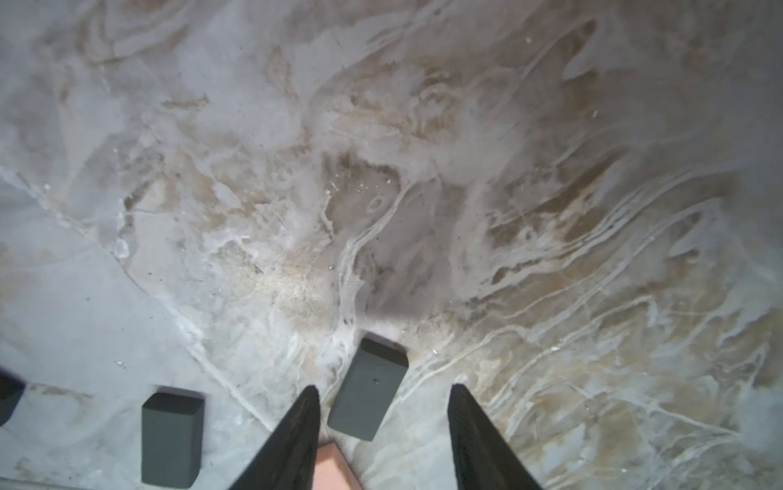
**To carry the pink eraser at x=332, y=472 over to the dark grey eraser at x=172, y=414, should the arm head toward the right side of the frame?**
no

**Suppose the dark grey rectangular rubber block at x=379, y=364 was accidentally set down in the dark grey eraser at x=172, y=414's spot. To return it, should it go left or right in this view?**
right

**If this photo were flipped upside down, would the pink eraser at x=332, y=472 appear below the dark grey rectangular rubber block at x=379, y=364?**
no

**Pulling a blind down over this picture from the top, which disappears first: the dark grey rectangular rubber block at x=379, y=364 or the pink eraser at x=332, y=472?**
the dark grey rectangular rubber block

